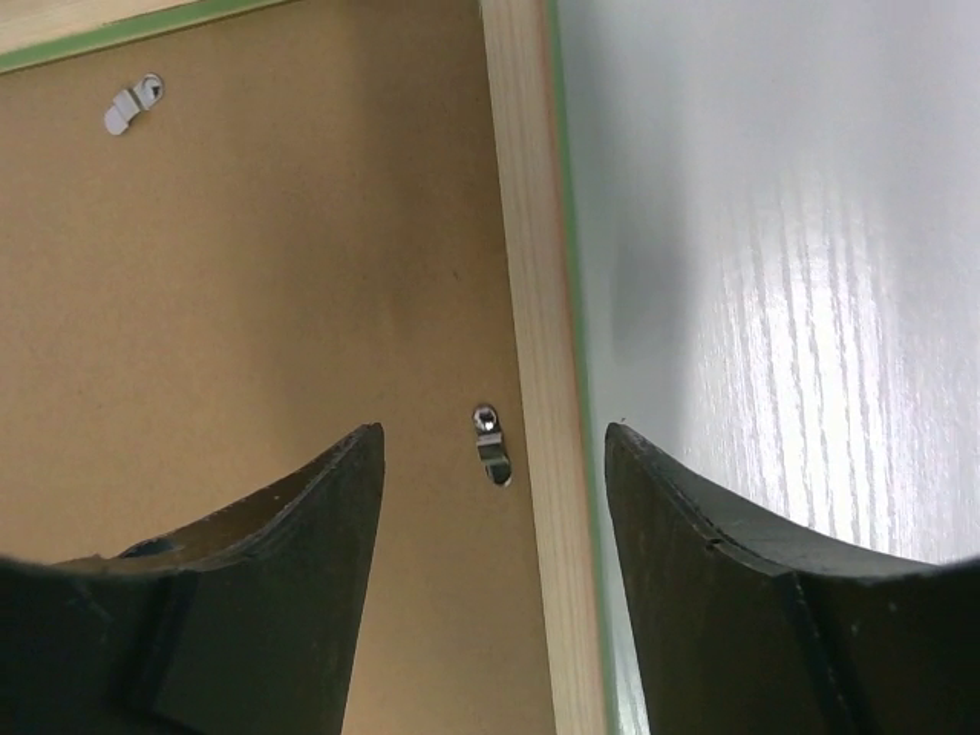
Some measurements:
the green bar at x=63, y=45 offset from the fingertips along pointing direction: 13 cm.
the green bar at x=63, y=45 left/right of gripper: Left.
